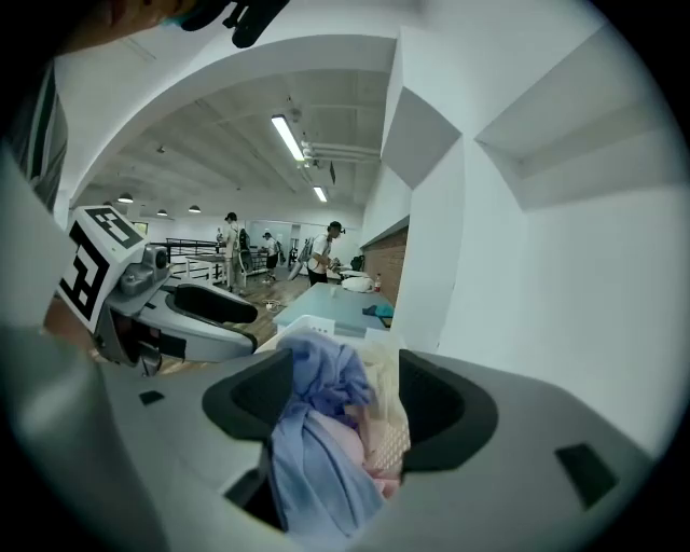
> By what amount is the surface at 408,284 deeper than the surface at 473,259 in inches?
approximately 12 in
> Depth reading at the surface at 298,196 in inches?
approximately 193 in
> How far is the surface at 429,152 from where the picture was taken in inches?
approximately 16 in
